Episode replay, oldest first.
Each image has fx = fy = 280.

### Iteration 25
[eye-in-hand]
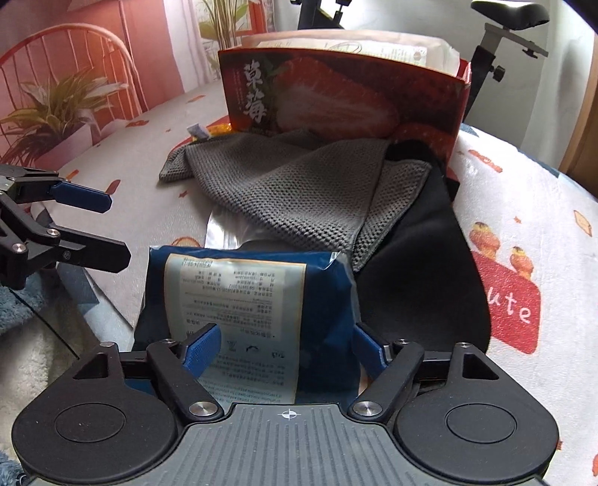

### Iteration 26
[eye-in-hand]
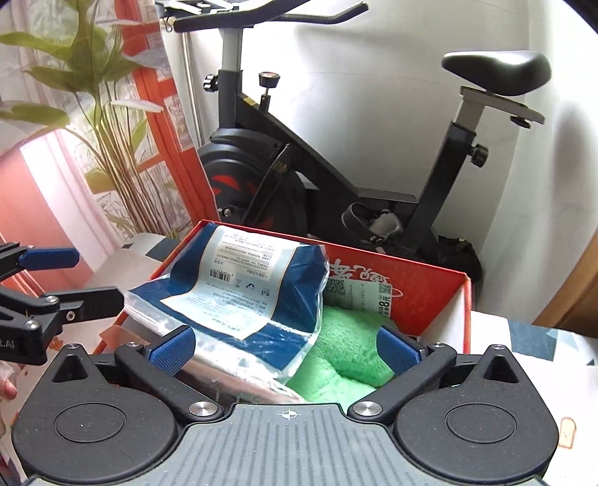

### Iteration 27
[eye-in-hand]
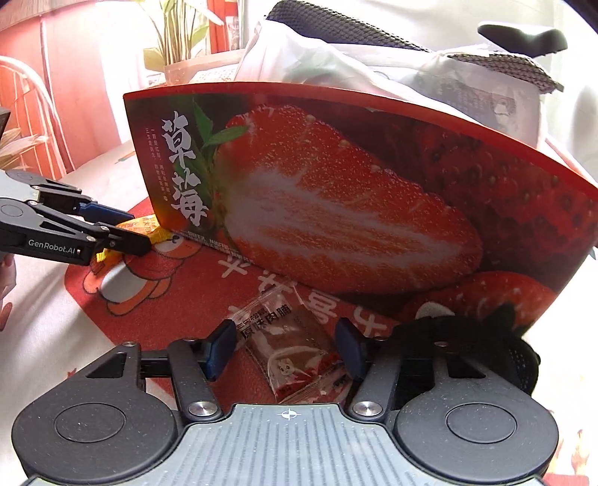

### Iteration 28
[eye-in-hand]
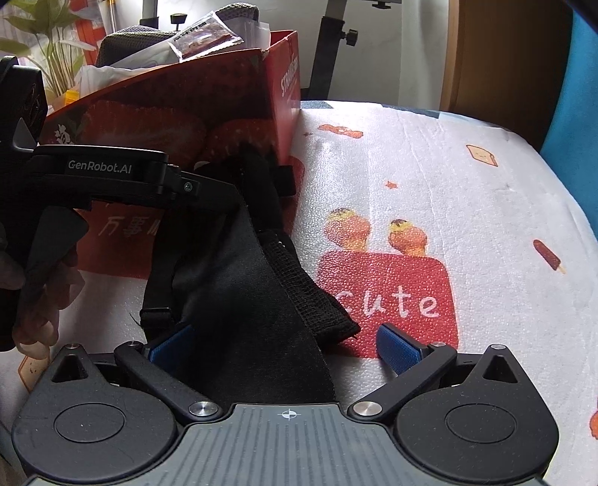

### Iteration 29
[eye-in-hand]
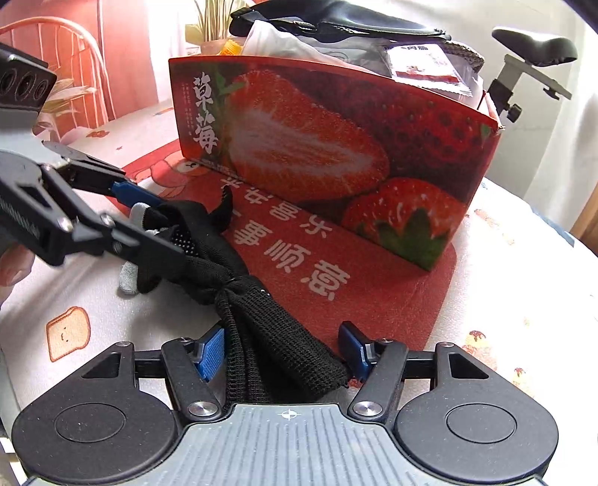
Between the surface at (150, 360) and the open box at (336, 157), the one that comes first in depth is the surface at (150, 360).
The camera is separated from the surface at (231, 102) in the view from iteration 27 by 124 mm.
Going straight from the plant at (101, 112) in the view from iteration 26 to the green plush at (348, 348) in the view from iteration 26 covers 577 mm.
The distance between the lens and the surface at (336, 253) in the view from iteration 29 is 215 mm.
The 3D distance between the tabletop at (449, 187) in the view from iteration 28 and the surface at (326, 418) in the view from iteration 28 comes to 265 mm.
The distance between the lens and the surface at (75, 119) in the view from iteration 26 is 359 mm.
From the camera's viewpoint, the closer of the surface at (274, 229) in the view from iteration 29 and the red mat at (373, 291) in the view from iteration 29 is the red mat at (373, 291) in the view from iteration 29.
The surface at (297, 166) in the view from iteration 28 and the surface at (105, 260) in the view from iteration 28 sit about 211 mm from each other.
